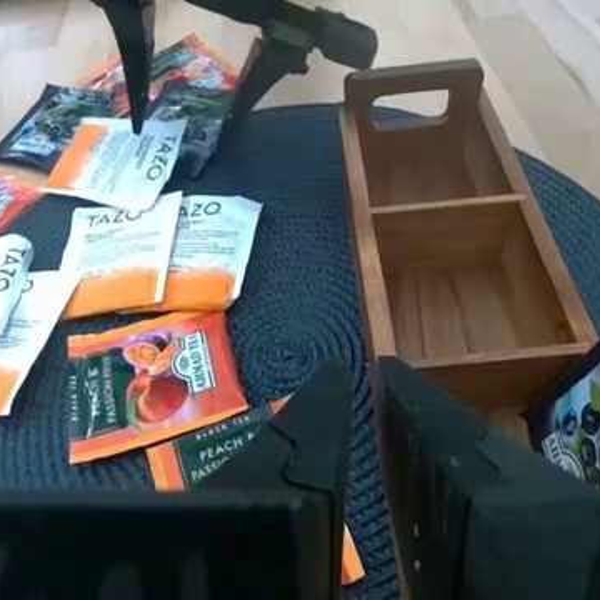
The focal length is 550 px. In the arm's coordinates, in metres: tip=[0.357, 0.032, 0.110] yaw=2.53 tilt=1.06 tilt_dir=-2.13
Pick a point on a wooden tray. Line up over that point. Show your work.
Wooden tray: at (469, 294)
Spot straight below the gripper: (379, 551)
Gap right in the picture ≈ 0.050 m
Gap up in the picture ≈ 0.110 m
Picture right, in the arm's axes = (cos(yaw), sin(yaw)) = (cos(2.53), sin(2.53)) = (-0.819, 0.574)
Picture up, in the arm's axes = (-sin(yaw), cos(yaw)) = (-0.574, -0.819)
Move = gap right × picture right + gap up × picture up = 0.050 × (-0.819, 0.574) + 0.110 × (-0.574, -0.819) = (-0.104, -0.061) m
Goal = tip + move = (0.357, 0.032) + (-0.104, -0.061) = (0.253, -0.029) m
Distance to move = √((-0.104)² + (-0.061)²) = 0.121 m
Lined up to begin with (within 0.02 m)? 0.121 ≥ 0.02, so no
